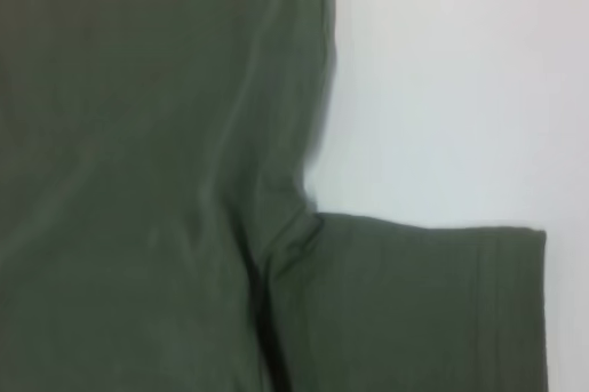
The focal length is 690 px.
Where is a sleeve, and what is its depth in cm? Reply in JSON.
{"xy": [410, 326], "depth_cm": 22.6}
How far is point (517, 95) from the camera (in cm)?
24.1
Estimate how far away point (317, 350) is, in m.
0.235
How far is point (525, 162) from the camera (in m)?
0.232
